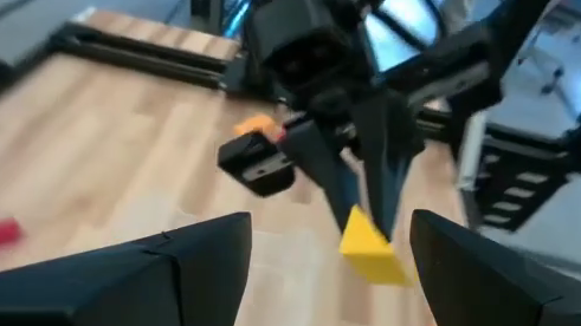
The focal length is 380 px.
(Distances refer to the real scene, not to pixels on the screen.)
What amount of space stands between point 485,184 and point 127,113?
2.154ft

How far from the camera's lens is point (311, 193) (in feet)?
1.809

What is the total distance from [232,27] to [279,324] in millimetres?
2065

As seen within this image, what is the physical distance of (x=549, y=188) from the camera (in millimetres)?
711

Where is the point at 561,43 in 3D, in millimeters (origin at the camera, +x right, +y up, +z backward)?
(2550, 1130, -3539)

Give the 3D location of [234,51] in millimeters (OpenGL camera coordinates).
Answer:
(-114, 229, -786)

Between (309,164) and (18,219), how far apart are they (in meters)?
0.393

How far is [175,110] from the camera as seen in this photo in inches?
24.75

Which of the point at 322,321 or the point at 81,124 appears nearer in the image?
the point at 322,321

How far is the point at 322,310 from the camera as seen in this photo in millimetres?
429

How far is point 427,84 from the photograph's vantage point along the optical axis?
0.732 feet

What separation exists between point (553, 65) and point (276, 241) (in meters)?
3.505

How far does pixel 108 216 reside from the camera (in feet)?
1.529

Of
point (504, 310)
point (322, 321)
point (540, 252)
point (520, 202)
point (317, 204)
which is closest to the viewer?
point (504, 310)

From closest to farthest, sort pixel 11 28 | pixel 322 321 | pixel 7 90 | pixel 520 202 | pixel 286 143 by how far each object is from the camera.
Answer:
pixel 286 143
pixel 322 321
pixel 7 90
pixel 520 202
pixel 11 28

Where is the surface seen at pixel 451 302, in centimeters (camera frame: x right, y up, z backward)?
(3.5, -3.1, -8.3)

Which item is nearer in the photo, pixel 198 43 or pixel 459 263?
pixel 459 263

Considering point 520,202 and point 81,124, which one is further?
point 520,202

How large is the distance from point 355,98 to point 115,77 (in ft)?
1.844

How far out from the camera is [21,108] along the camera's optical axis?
22.43 inches

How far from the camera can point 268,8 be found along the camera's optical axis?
0.213 metres

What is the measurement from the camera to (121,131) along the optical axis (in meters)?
0.573

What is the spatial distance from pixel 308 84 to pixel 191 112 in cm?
42.8
